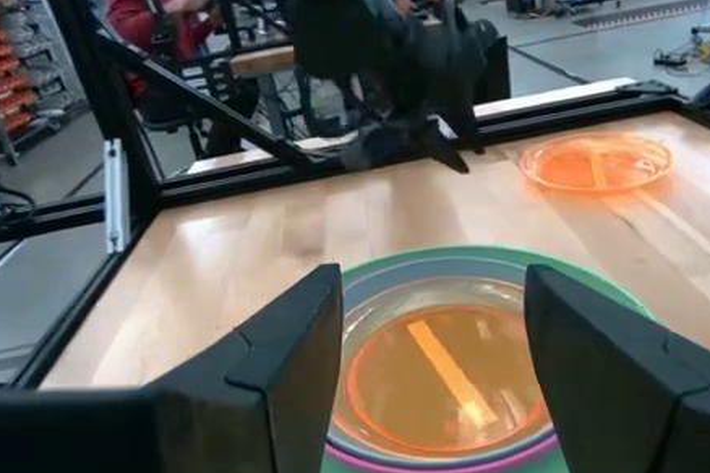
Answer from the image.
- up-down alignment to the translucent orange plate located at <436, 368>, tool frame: Down: 15.2 cm.
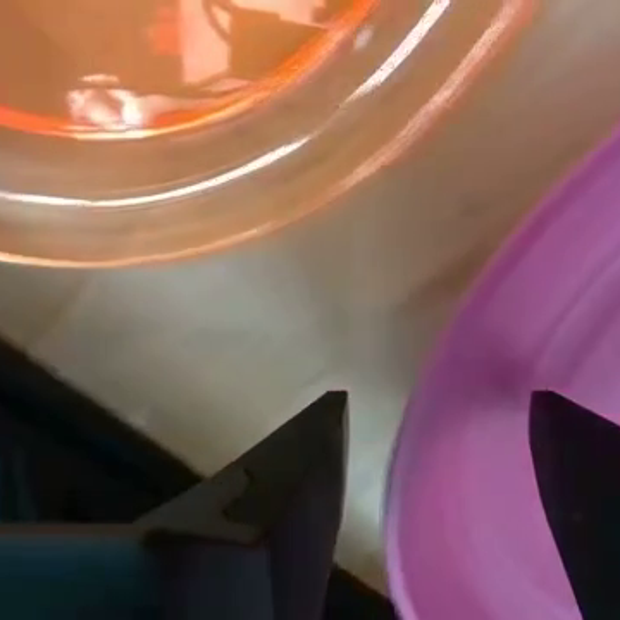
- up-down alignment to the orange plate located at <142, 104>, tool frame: Up: 5.7 cm.
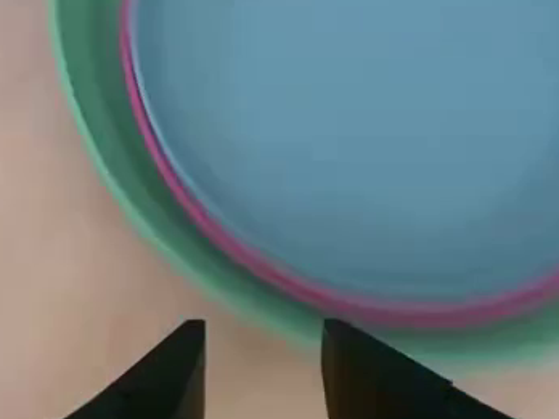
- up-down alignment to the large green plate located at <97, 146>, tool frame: Up: 2.9 cm.
